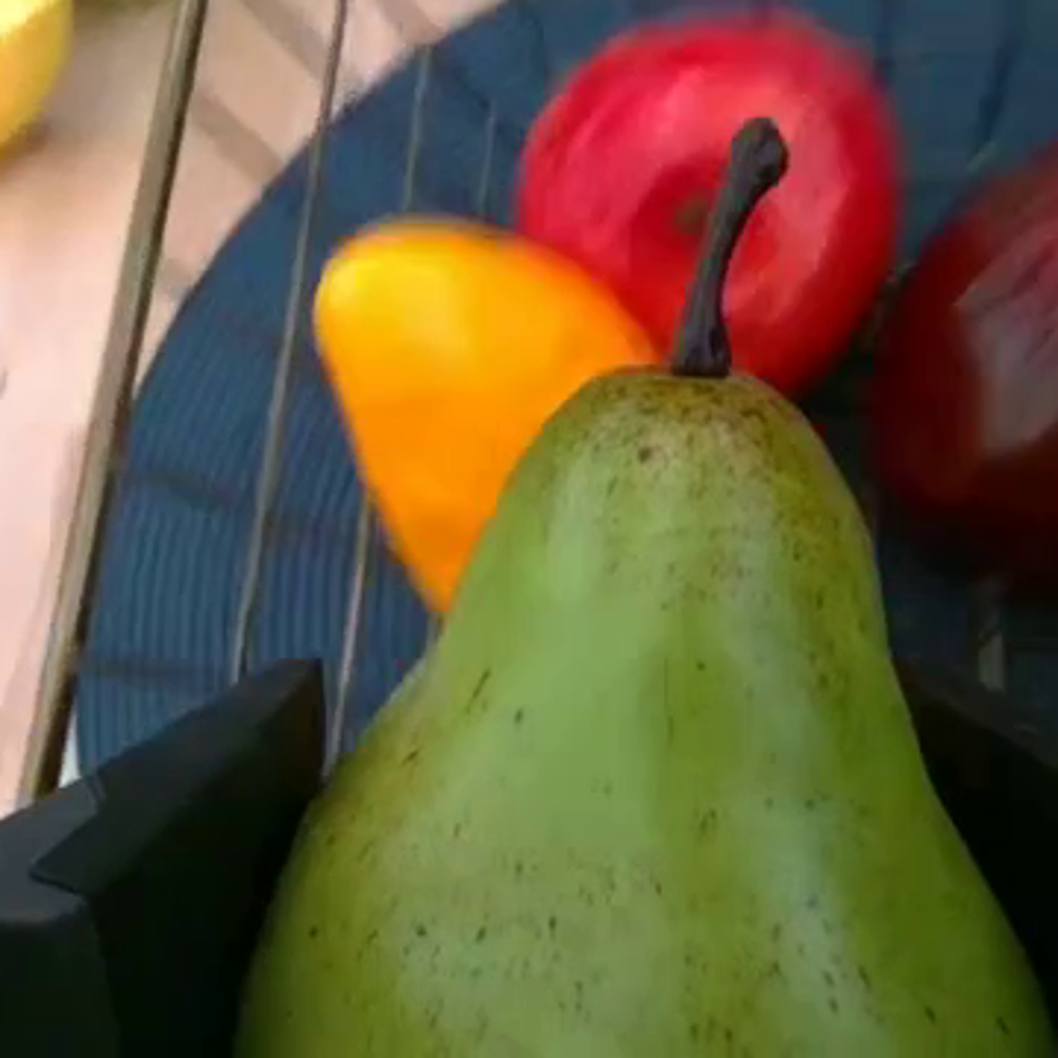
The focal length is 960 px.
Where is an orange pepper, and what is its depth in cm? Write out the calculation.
Pixel: (468, 327)
Endpoints: (359, 467), (543, 249)
Apparent size = √((543 − 359)² + (467 − 249)²) = 285 px
Real size ≈ 5.1 cm
Distance from the camera = focal length × real size ÷ apparent size = 960 × 5.1 ÷ 285 = 17.2 cm
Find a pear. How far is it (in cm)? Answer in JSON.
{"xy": [630, 862], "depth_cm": 6.6}
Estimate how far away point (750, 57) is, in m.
0.178
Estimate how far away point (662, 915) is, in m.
0.065
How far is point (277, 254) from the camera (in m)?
0.290
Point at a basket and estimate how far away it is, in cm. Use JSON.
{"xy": [245, 577], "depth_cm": 26.2}
